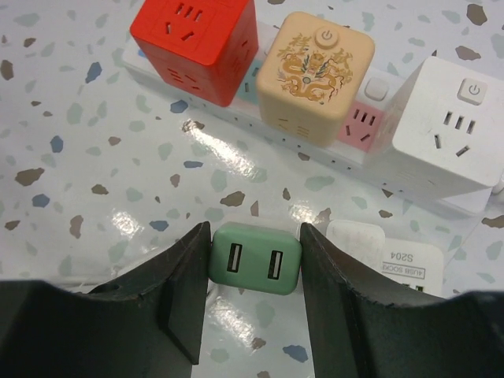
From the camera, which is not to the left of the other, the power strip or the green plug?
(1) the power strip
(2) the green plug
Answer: 1
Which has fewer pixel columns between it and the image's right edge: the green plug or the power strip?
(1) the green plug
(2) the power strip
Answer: 2
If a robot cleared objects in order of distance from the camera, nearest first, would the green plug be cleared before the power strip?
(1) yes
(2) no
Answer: 1
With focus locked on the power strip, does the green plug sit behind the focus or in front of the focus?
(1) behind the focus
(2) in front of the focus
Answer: 2
